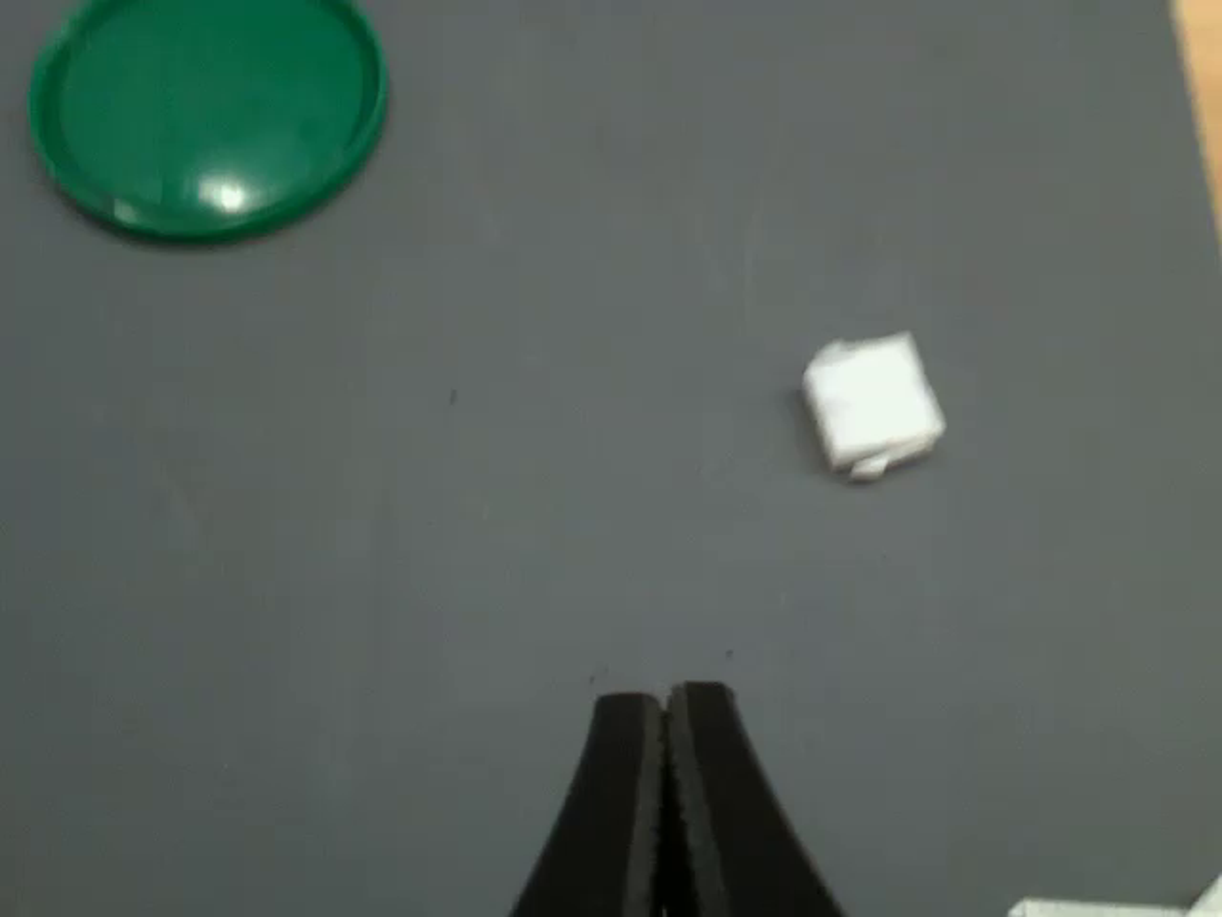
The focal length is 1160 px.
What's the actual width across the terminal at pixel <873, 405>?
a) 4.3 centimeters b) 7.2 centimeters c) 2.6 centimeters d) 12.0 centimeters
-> c)
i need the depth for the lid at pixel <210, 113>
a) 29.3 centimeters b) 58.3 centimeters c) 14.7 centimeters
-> a)
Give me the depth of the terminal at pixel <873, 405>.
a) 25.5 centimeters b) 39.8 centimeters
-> a)
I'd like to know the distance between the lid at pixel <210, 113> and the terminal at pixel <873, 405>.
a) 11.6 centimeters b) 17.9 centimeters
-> b)
